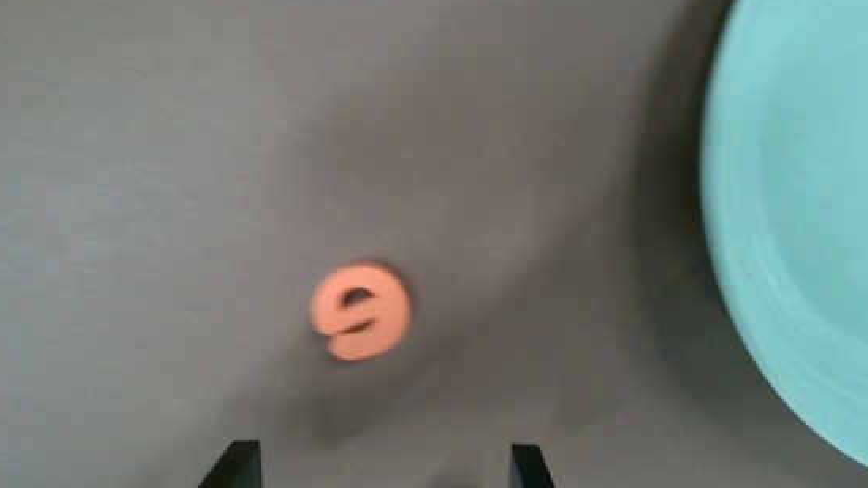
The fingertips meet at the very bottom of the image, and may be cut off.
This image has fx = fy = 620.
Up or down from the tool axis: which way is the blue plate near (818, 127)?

up

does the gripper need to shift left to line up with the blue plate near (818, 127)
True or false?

false

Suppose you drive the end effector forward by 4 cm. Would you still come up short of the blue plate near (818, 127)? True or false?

false

